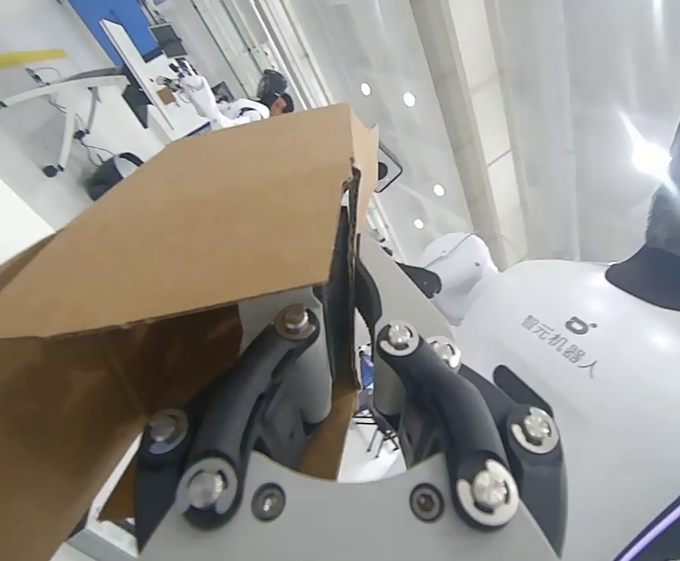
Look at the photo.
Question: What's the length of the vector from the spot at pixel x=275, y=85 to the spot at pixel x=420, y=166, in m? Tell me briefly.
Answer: The distance is about 3.958 m.

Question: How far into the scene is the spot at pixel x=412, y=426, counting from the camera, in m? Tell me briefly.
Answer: The spot at pixel x=412, y=426 sits about 0.086 m away.

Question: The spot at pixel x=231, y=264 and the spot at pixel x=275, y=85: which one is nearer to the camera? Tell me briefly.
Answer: Closer: the spot at pixel x=231, y=264

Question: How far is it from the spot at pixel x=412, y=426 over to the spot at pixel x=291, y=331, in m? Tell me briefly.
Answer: About 0.034 m, straight-line.

